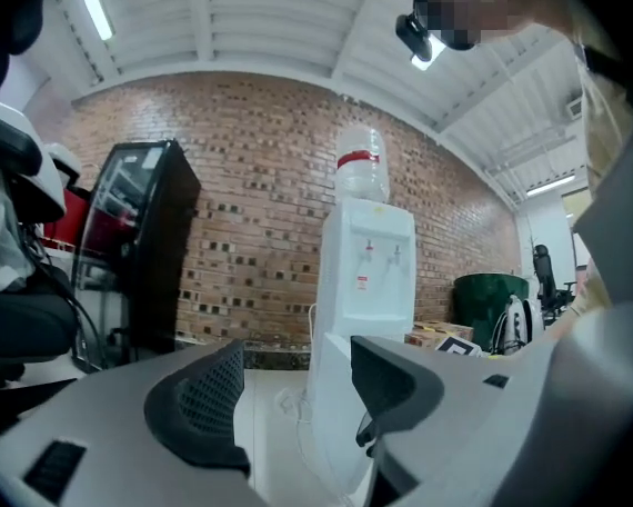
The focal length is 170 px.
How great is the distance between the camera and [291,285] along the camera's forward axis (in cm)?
96.9

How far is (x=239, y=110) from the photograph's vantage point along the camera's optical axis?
1005 mm

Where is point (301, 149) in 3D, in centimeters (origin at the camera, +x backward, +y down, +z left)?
(-111.4, -76.3, 9.7)

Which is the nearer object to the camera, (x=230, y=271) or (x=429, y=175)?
(x=230, y=271)

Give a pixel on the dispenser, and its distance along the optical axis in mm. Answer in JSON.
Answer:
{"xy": [367, 268], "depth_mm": 552}

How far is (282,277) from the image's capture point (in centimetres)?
95.9

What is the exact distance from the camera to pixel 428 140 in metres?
1.703

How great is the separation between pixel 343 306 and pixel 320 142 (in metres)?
1.223

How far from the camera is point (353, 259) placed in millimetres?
544

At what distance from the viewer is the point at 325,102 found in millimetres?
1273

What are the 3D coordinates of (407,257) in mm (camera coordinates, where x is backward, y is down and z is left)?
(-569, 13, -324)

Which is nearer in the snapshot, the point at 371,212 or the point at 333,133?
the point at 371,212

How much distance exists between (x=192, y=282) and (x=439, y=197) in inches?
89.25

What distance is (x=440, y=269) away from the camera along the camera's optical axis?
1.397 metres

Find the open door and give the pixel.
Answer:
(324,418)

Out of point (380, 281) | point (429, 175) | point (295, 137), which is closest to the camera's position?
point (380, 281)

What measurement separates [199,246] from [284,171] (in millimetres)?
724

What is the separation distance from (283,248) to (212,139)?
0.943m

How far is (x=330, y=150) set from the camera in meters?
1.189
